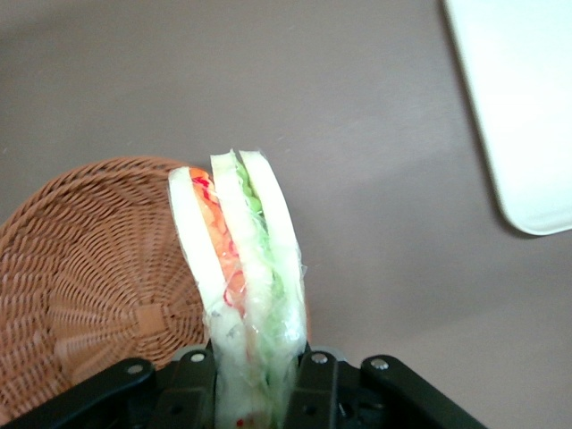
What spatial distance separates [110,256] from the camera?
1.084 ft

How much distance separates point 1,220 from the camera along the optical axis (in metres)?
0.351

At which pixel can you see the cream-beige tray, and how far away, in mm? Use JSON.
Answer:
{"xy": [523, 98], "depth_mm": 320}

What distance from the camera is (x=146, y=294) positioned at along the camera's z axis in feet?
1.071

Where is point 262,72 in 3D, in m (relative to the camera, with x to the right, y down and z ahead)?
(-0.026, -0.143, 0.338)

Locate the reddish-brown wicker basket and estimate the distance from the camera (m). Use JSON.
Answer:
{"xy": [80, 286], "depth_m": 0.332}

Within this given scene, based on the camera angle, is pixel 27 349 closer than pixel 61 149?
Yes

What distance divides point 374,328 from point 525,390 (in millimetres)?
149

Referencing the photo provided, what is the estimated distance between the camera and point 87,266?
0.332 meters

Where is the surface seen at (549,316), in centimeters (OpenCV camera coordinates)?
(24.2, 9.1, 32.0)

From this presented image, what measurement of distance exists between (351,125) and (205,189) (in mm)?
213

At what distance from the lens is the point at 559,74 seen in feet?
1.047

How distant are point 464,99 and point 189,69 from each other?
0.268 metres

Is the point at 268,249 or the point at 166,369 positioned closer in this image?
the point at 166,369

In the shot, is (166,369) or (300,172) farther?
(300,172)

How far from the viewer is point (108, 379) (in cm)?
10.4

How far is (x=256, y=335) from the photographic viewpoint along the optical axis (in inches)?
4.85

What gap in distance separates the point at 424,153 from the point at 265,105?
15.9 cm

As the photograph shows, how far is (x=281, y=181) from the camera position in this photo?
336 millimetres

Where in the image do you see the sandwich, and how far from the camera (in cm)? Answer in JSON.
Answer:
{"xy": [240, 259], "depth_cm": 13.7}
